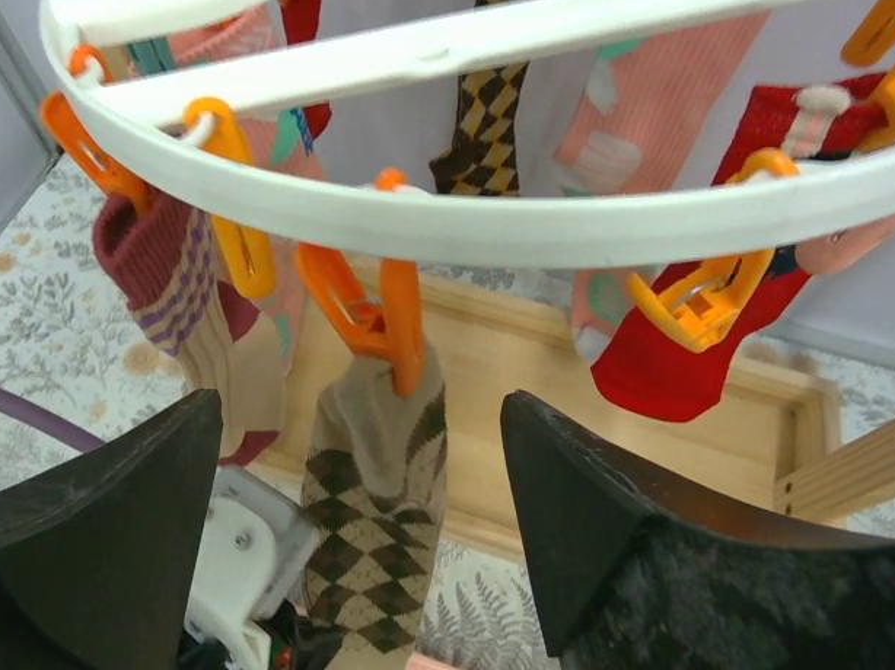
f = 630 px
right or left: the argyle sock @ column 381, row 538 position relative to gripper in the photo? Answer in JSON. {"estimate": "right"}
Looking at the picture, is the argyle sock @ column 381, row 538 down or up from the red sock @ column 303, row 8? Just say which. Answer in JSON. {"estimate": "down"}
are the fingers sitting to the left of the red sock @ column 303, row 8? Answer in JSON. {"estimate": false}
